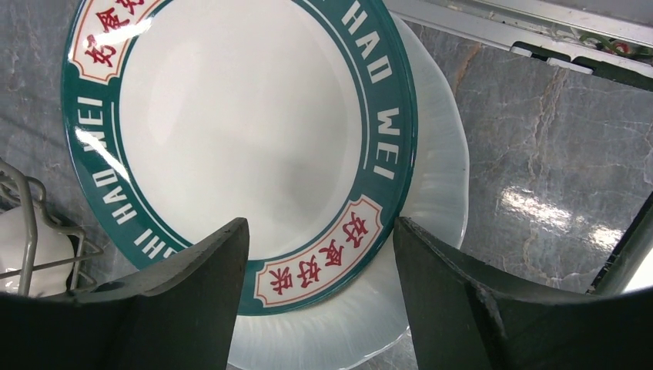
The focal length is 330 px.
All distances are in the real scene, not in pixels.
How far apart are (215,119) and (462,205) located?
0.14 metres

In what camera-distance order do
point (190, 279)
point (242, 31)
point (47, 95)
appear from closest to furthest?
point (190, 279)
point (242, 31)
point (47, 95)

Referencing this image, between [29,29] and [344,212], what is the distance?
1.131 feet

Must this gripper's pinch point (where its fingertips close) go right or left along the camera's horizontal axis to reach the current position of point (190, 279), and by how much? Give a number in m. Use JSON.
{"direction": "left", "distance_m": 0.032}

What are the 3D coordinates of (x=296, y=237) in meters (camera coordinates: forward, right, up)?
(0.179, -0.015, -0.027)

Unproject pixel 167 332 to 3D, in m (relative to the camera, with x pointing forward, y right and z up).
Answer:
(0.072, -0.034, -0.032)

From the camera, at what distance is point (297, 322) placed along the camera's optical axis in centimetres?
17.4

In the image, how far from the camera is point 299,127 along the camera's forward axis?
0.568ft

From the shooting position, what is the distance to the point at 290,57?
0.16 m

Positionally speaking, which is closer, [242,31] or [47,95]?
[242,31]

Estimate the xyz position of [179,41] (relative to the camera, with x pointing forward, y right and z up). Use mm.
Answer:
(179, -79, 78)

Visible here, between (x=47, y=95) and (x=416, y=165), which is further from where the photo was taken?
(x=47, y=95)

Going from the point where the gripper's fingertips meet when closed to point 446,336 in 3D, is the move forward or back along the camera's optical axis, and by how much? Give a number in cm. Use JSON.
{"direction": "back", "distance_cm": 6.3}

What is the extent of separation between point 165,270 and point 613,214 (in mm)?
188

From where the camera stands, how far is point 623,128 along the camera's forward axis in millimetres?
150

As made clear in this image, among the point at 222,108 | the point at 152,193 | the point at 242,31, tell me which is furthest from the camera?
the point at 152,193

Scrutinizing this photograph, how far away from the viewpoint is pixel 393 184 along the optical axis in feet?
0.49

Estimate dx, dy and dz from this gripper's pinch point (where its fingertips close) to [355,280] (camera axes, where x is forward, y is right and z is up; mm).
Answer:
(12, 16, -29)

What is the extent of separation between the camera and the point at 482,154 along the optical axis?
0.563 ft

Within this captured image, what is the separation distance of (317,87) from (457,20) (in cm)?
9.0

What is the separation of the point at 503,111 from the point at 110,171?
0.23 m

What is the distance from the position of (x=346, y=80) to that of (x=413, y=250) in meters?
0.08

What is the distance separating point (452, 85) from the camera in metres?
0.17

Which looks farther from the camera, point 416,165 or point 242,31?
point 242,31

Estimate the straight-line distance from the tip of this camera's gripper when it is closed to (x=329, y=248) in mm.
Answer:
24

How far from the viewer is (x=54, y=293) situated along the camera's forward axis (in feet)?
0.92

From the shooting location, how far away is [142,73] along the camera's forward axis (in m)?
0.19
